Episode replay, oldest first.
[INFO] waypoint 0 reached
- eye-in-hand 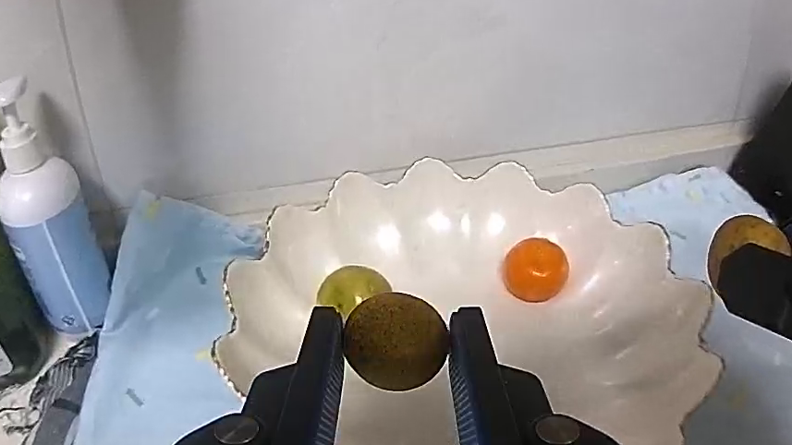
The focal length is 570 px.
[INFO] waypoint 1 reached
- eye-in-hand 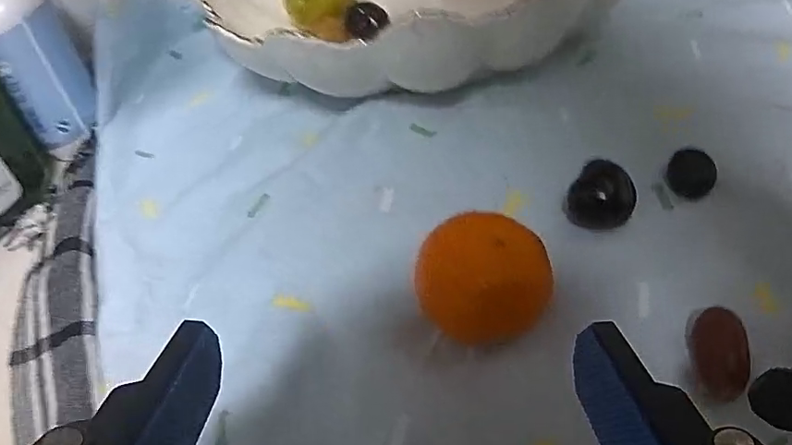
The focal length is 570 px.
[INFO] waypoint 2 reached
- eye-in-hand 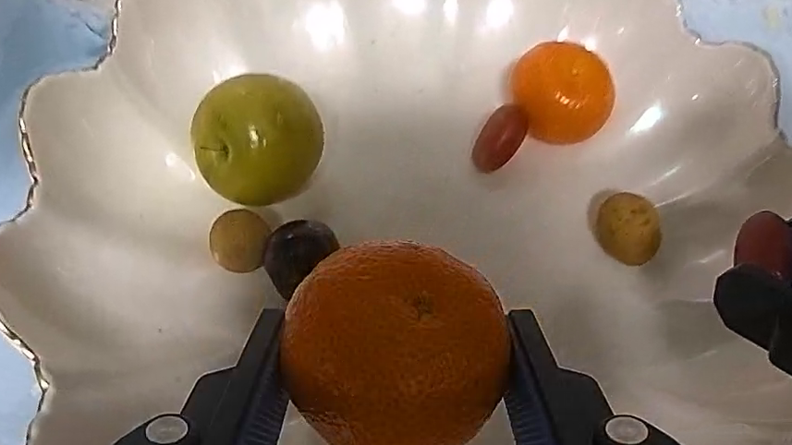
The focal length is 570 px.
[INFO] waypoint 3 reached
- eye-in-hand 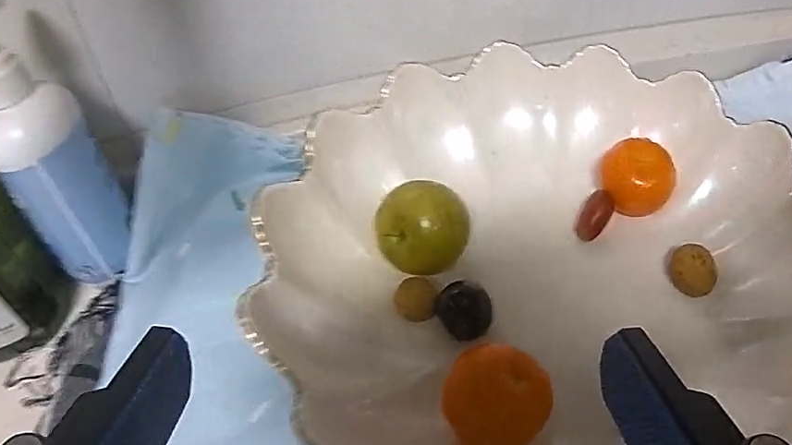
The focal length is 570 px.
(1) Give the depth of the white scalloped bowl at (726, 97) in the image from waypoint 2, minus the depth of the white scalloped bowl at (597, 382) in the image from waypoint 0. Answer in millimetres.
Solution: -111
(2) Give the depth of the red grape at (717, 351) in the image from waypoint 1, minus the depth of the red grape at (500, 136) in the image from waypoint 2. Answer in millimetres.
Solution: -71
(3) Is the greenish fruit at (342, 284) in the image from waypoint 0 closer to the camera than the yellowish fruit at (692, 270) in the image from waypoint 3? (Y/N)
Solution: N
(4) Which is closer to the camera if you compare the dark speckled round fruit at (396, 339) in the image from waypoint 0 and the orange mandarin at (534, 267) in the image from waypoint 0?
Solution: dark speckled round fruit
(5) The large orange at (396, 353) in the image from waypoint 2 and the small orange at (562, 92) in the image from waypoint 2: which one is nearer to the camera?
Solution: large orange
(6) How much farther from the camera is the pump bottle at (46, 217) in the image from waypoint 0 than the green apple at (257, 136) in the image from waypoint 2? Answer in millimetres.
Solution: 108
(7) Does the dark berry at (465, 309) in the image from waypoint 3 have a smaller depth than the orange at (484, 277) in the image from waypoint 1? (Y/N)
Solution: N
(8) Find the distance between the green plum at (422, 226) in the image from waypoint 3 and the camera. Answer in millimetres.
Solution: 270
